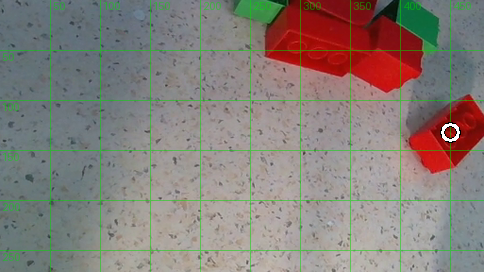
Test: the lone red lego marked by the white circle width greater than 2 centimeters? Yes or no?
Yes
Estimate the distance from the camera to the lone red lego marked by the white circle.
26.5 centimeters
